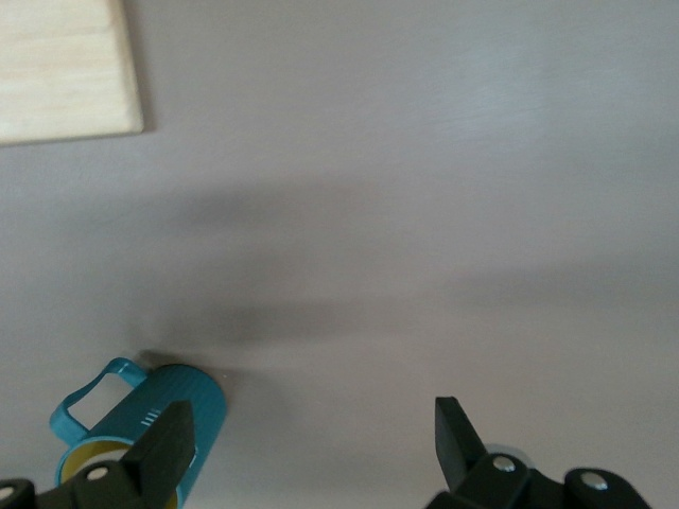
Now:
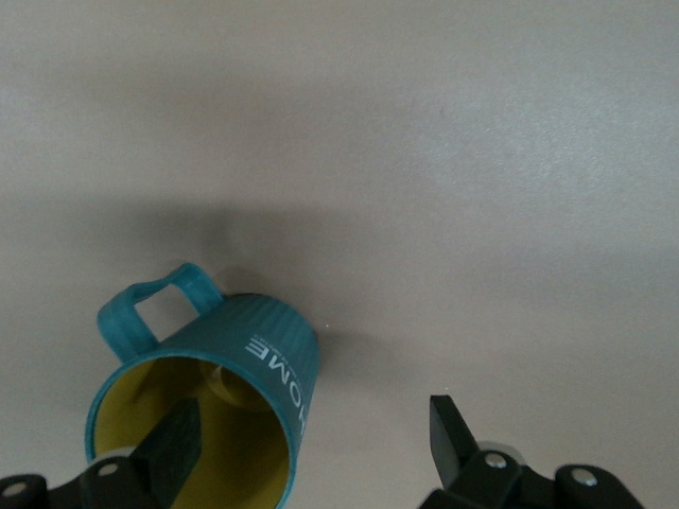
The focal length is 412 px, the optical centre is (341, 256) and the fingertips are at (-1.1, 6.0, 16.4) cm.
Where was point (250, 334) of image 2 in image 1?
[149, 409]
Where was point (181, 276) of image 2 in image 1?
[113, 366]
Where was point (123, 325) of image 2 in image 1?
[63, 424]
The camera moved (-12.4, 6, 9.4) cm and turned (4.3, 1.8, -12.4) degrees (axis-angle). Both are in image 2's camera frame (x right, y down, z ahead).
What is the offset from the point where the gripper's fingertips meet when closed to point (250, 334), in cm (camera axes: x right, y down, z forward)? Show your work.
In image 1: (149, 409)
Lens distortion: small
Corrected for the turn = (149, 409) rotated by (-4.3, -1.8, 12.4) degrees = (94, 399)
Shift in x = 94 - 250 = -156 px
Pixels from centre = 94 - 341 = -247 px
Depth = (focal length * move right - pixels from centre * move ahead) / shift = (412 * (-12.4) - (-247) * 9.4) / (-156) = (-5108.8 - (-2321.8)) / (-156) = -2787 / (-156) = 17.9 cm
Right of the camera = (x - centre x) * depth / focal length = (250 - 341) * 17.9 / 412 = -4.0 cm
Down from the camera = (y - centre y) * depth / focal length = (334 - 256) * 17.9 / 412 = 3.4 cm
From the fingertips = (right, down, depth) - fingertips = (-4.0, 3.4, 17.9) - (-1.1, 6.0, 16.4) = (-2.9, -2.6, 1.5) cm
Between the fingers? no
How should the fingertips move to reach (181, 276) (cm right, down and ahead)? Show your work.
In image 1: (113, 366)
Lens distortion: small
Corrected for the turn = (113, 366) rotated by (-4.3, -1.8, 12.4) degrees = (69, 347)
Shift in x = 69 - 181 = -112 px
Pixels from centre = 69 - 341 = -272 px
Depth = (focal length * move right - pixels from centre * move ahead) / shift = (412 * (-12.4) - (-272) * 9.4) / (-112) = (-5108.8 - (-2556.8)) / (-112) = -2552 / (-112) = 22.8 cm
Right of the camera = (x - centre x) * depth / focal length = (181 - 341) * 22.8 / 412 = -8.9 cm
Down from the camera = (y - centre y) * depth / focal length = (276 - 256) * 22.8 / 412 = 1.1 cm
From the fingertips = (right, down, depth) - fingertips = (-8.9, 1.1, 22.8) - (-1.1, 6.0, 16.4) = (-7.8, -4.9, 6.4) cm
Between the fingers? no
